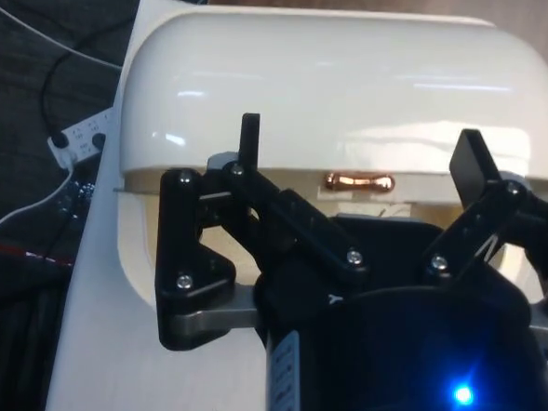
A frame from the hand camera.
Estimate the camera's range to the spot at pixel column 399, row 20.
40.3cm
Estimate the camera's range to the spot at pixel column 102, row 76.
140.5cm
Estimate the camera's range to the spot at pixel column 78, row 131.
138.3cm
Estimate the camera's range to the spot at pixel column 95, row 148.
138.2cm
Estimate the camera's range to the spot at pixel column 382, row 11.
60.6cm
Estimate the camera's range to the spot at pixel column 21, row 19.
139.5cm
